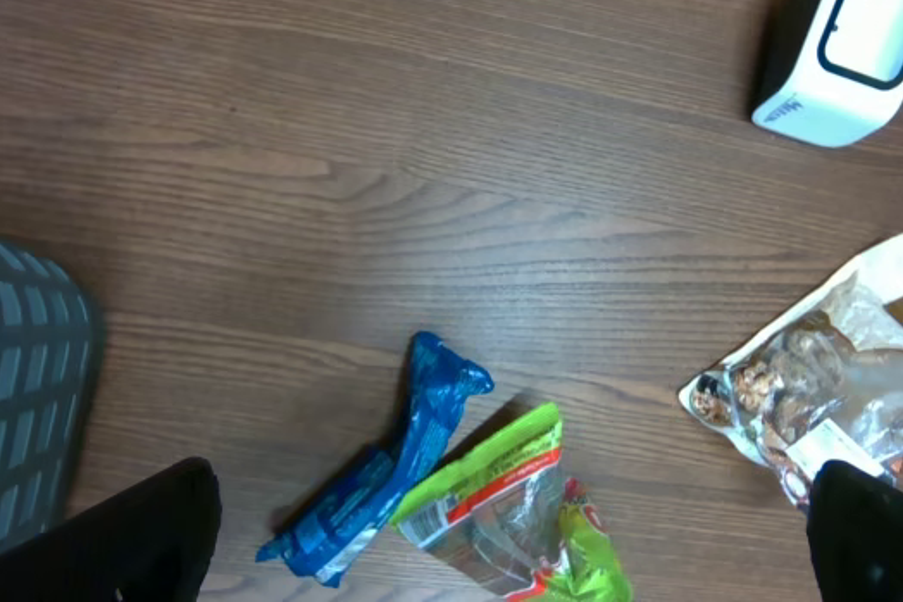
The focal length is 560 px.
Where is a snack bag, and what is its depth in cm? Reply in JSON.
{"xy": [497, 514], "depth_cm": 34.5}
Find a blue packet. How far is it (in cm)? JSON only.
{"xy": [324, 539], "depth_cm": 34.2}
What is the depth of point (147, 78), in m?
0.367
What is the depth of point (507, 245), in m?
0.406
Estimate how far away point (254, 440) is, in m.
0.373
